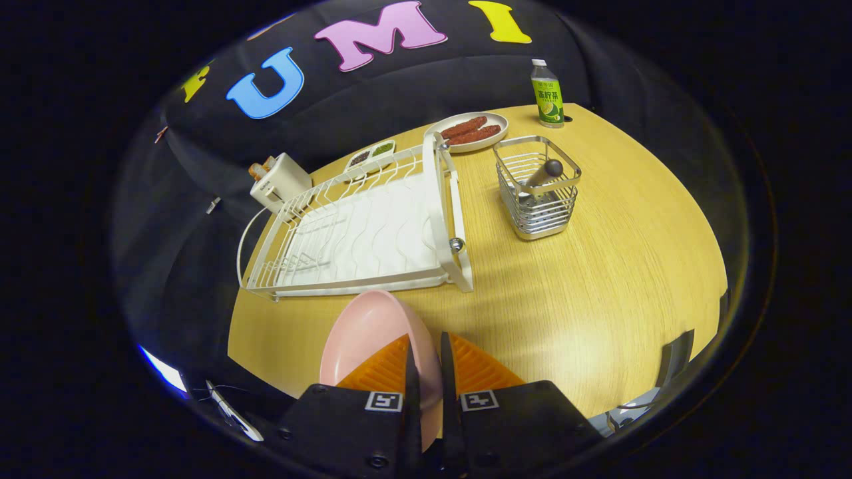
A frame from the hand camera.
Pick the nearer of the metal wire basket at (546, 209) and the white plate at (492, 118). metal wire basket
